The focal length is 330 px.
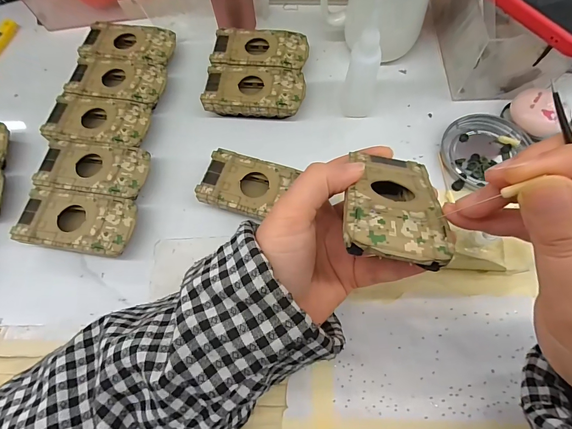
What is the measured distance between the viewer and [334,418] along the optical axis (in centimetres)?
23.0

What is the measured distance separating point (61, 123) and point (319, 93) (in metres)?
0.254

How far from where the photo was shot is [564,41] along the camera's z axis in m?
0.247

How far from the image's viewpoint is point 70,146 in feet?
0.990

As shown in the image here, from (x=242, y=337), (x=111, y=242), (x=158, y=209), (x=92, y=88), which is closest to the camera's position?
(x=242, y=337)

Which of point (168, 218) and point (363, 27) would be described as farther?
point (363, 27)

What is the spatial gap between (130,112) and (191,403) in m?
0.267

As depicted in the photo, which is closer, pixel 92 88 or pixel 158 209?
pixel 158 209

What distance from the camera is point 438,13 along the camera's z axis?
36.2cm

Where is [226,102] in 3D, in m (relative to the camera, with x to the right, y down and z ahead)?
(-0.057, -0.107, 0.313)

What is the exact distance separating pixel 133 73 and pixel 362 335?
32.8 cm

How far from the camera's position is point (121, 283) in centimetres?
27.6

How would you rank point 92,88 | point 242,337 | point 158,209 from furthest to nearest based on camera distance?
1. point 92,88
2. point 158,209
3. point 242,337

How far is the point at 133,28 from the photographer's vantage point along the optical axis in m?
0.357

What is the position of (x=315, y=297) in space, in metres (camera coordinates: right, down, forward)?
(0.018, 0.049, 0.193)

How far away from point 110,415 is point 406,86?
361 mm

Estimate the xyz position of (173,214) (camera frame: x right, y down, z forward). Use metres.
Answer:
(-0.101, 0.000, 0.297)

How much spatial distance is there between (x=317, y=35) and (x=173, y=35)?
161 mm

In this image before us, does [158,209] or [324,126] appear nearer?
[158,209]

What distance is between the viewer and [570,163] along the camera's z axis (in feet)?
0.378

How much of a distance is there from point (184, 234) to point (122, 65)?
0.192m

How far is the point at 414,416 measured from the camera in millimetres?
228

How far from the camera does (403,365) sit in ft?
0.791
